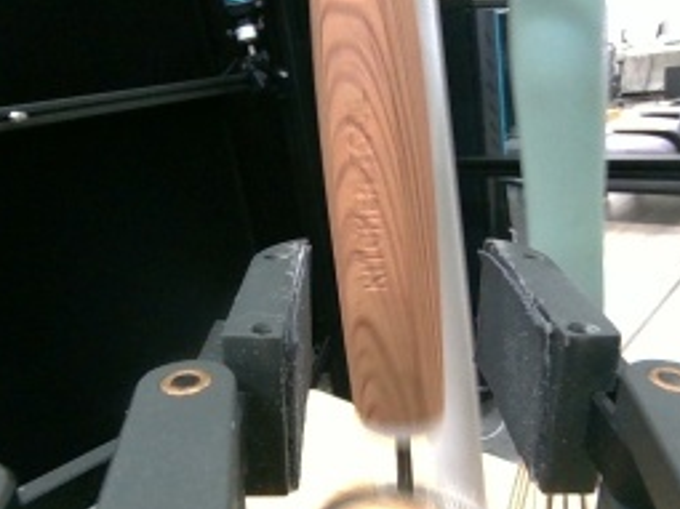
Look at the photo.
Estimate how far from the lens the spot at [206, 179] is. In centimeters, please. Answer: approx. 132.5 cm
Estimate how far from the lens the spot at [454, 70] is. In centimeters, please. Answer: approx. 140.1 cm
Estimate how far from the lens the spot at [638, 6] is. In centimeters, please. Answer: approx. 427.8 cm
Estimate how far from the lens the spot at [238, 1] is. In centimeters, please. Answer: approx. 129.0 cm
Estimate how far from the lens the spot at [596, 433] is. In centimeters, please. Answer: approx. 7.6 cm
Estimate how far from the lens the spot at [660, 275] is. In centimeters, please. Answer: approx. 244.3 cm
